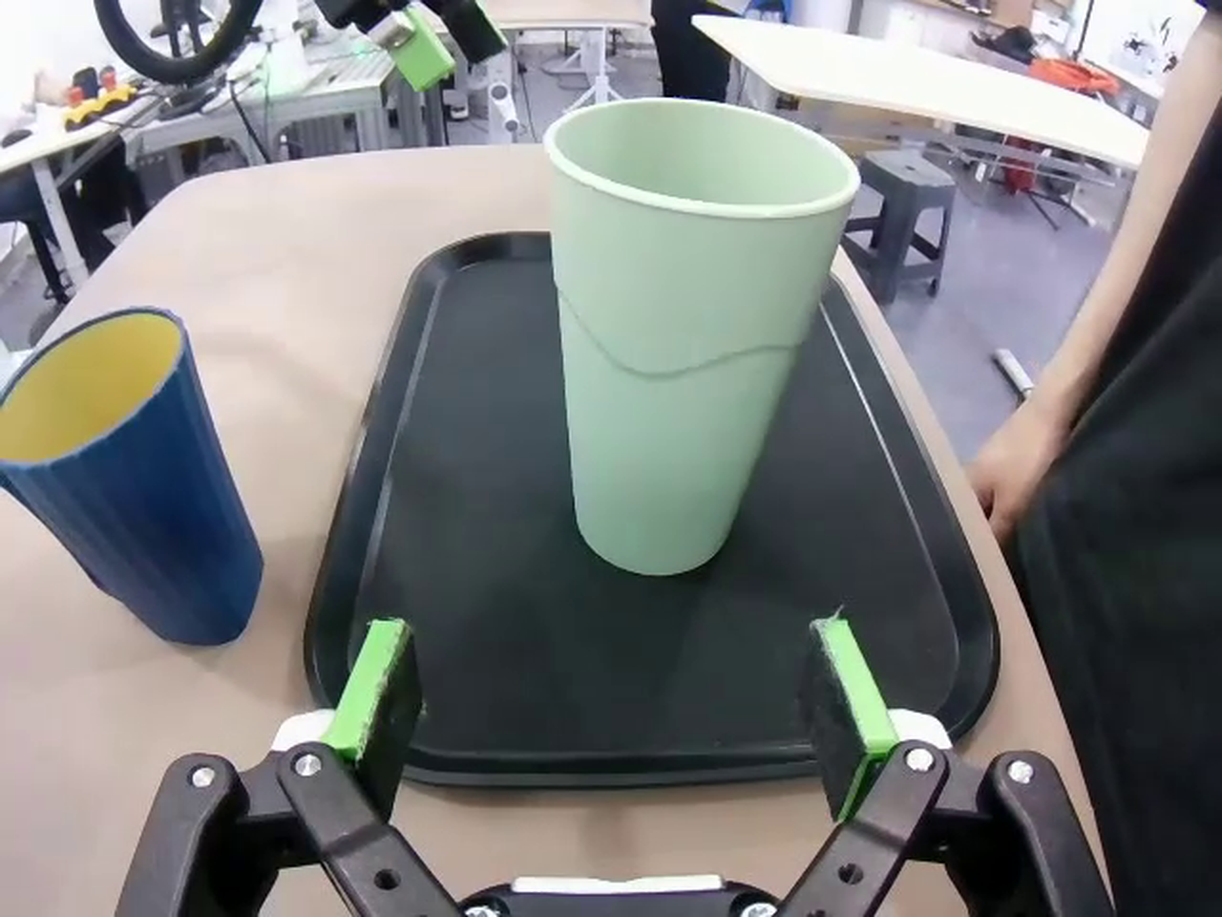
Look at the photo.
How wide is the pale green tumbler, for grasping purposes? Reply in plain English. -> The real width of the pale green tumbler is roughly 7.3 cm.
Measure the blue mug at [111, 457] to the tray at [575, 669], straight line. Reply in plain English. -> A string stretched from the blue mug at [111, 457] to the tray at [575, 669] would measure 16.9 cm.
